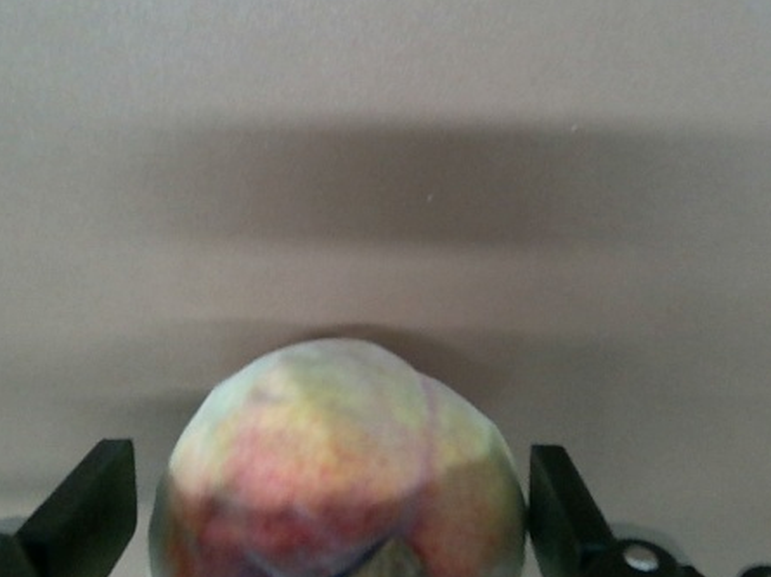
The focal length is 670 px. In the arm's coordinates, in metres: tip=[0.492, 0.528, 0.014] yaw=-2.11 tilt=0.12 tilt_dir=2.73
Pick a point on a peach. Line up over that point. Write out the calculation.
Peach: pixel (330, 451)
Spot straight below the gripper: (337, 459)
Error right in the image ≈ 0.000 m
Error up in the image ≈ 0.025 m
Image right, in the arm's axes = (cos(yaw), sin(yaw)) = (cos(-2.11), sin(-2.11)) = (-0.513, -0.858)
Image up, in the arm's axes = (-sin(yaw), cos(yaw)) = (0.858, -0.513)
Move = error right × image right + error up × image up = 0.000 × (-0.513, -0.858) + 0.025 × (0.858, -0.513) = (0.021, -0.013) m
Target = tip + move = (0.492, 0.528) + (0.021, -0.013) = (0.513, 0.515) m
Distance to move = √(0.021² + (-0.013)²) = 0.025 m
Lined up before the move (within 0.02 m)? 0.025 ≥ 0.02, so no
